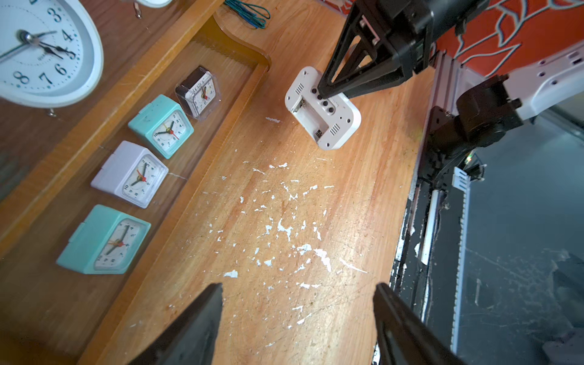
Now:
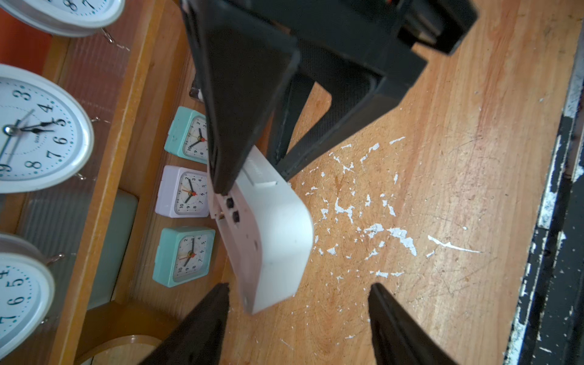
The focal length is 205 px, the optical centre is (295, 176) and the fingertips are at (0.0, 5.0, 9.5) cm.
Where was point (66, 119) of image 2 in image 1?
[77, 54]
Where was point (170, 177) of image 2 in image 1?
[129, 153]
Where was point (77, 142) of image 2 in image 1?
[74, 79]
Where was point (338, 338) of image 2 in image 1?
[258, 347]
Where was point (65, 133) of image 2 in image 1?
[69, 65]
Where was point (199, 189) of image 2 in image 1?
[148, 177]
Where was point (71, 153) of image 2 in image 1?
[62, 86]
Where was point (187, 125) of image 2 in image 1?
[166, 113]
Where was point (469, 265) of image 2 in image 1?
[361, 282]
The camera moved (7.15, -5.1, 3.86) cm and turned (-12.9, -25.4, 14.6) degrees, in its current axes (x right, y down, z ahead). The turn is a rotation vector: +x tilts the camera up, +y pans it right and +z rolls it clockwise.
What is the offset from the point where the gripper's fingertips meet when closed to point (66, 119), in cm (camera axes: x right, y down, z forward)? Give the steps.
Same point in image 1: (77, 54)
Lens distortion: small
Without the rotation = (77, 54) rotated by (12.9, 25.4, -14.6) degrees = (180, 75)
Disparity in x = 180 − 66 = 114 px
Pixels from centre = 180 − 295 = -115 px
Depth = (focal length × move right − pixels from centre × move ahead) / disparity = (205 × 7.15 − (-115) × 3.86) / 114 = (1465.75 − (-443.9)) / 114 = 1909.65 / 114 = 16.8 cm
Right of the camera ≈ -18.9 cm
Down from the camera ≈ -4.4 cm
From the fingertips = (right, down, depth) − fingertips = (-18.9, -4.4, 16.8) − (0.0, 5.0, 9.5) = (-18.9, -9.4, 7.3) cm
Between the fingers? no
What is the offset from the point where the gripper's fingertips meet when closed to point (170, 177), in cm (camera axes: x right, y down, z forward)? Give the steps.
Same point in image 1: (129, 153)
Lens distortion: small
Without the rotation = (129, 153) rotated by (12.9, 25.4, -14.6) degrees = (237, 139)
Disparity in x = 237 − 170 = 67 px
Pixels from centre = 237 − 295 = -58 px
Depth = (focal length × move right − pixels from centre × move ahead) / disparity = (205 × 7.15 − (-58) × 3.86) / 67 = (1465.75 − (-223.88)) / 67 = 1689.63 / 67 = 25.2 cm
Right of the camera = (x − centre x) × depth / focal length = (170 − 295) × 25.2 / 205 = -15.4 cm
Down from the camera = (y − centre y) × depth / focal length = (177 − 176) × 25.2 / 205 = 0.1 cm
From the fingertips = (right, down, depth) − fingertips = (-15.4, 0.1, 25.2) − (0.0, 5.0, 9.5) = (-15.4, -4.9, 15.7) cm
Between the fingers? no
